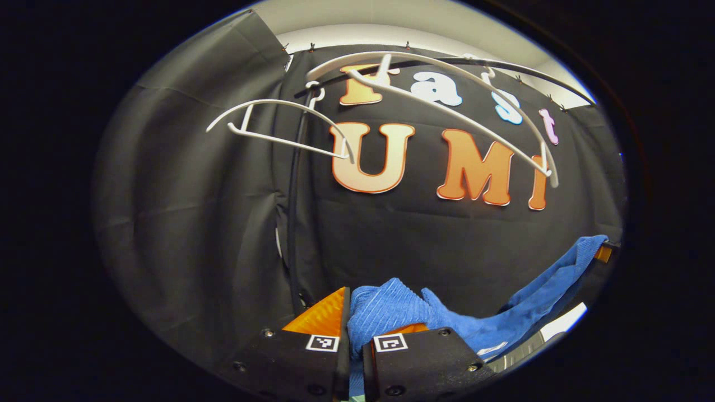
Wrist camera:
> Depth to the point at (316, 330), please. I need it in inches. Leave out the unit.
2.6
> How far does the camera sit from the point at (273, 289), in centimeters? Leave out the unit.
61.0
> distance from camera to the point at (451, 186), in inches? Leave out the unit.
23.9
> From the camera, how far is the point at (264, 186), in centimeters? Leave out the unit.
64.4
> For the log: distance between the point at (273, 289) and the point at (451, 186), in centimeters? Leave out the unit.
86.2
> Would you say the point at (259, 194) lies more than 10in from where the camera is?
Yep.
